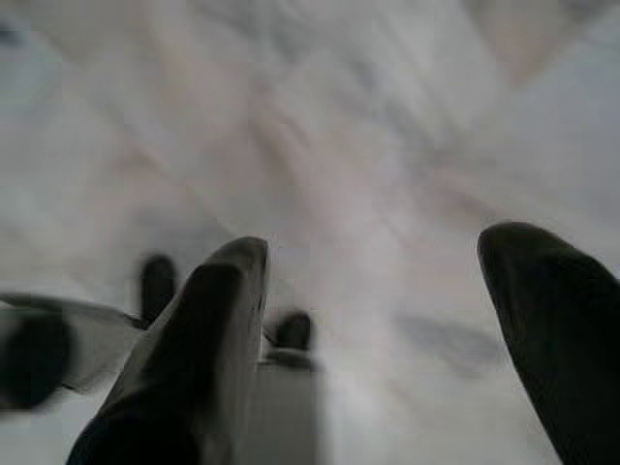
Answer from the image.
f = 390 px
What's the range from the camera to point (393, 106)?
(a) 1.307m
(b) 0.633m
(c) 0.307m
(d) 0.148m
(b)

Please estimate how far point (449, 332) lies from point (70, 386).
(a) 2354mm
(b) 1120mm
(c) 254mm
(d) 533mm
(d)

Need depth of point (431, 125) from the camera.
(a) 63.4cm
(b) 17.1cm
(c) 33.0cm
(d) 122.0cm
(a)

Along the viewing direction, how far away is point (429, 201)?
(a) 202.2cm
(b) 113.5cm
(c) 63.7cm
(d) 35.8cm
(c)

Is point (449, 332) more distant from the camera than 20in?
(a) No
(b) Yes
(b)

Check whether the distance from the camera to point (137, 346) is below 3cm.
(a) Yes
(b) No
(b)

